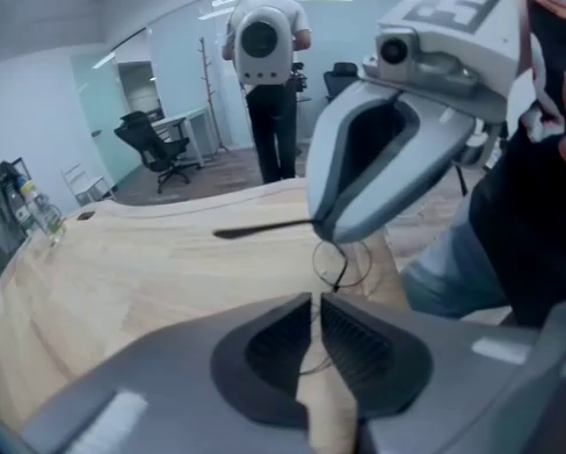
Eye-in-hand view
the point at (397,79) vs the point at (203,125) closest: point at (397,79)
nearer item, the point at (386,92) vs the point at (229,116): point at (386,92)
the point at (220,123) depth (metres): 2.52
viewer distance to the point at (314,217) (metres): 0.10
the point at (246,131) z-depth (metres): 2.60
